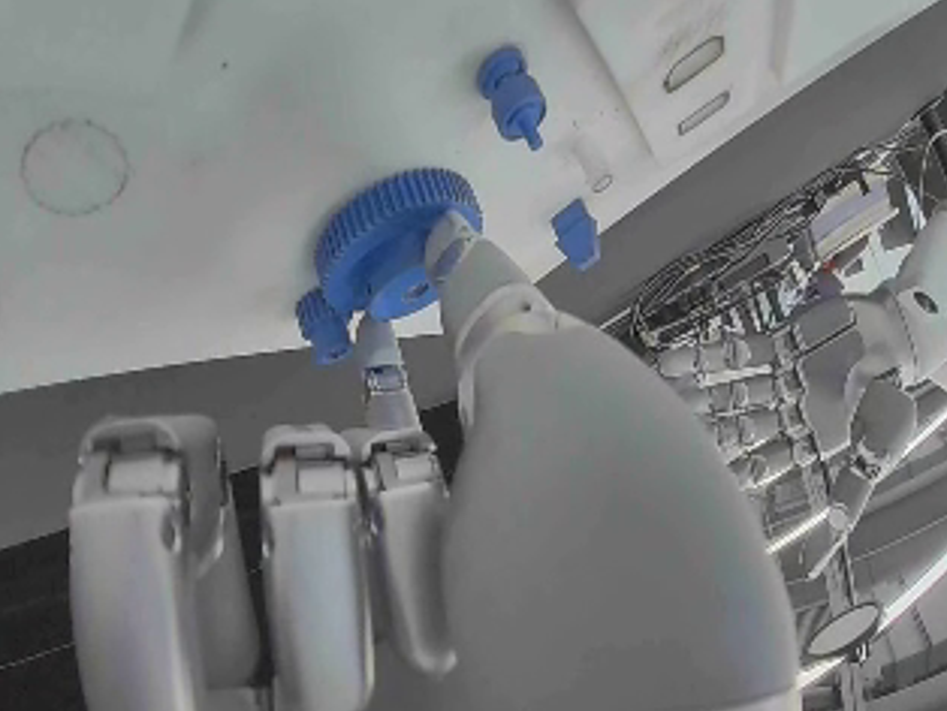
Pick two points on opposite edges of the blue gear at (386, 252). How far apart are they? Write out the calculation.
Physical span ≈ 5.6 cm
Opposite edges: (324, 295), (474, 194)
Apparent span = √((474 - 324)² + (295 - 194)²) = 181 px
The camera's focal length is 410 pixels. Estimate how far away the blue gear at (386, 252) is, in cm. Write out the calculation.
Depth = focal length × physical span / apparent span = 410 × 5.6 / 181 = 12.7 cm
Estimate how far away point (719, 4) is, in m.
0.085
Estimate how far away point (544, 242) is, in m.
0.215
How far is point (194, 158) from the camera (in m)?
0.071
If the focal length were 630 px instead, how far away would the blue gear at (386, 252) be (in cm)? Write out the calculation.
Depth = focal length × physical span / apparent span = 630 × 5.6 / 181 = 19.5 cm
